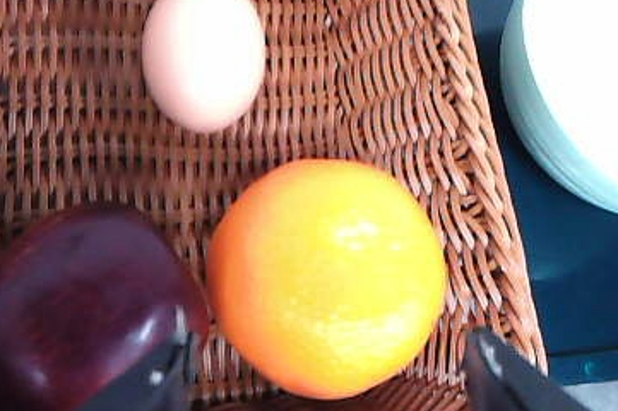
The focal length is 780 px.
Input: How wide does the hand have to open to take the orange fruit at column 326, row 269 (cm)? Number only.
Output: 7
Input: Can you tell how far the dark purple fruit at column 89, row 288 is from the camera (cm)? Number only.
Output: 21
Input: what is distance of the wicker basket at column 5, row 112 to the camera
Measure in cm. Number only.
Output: 27
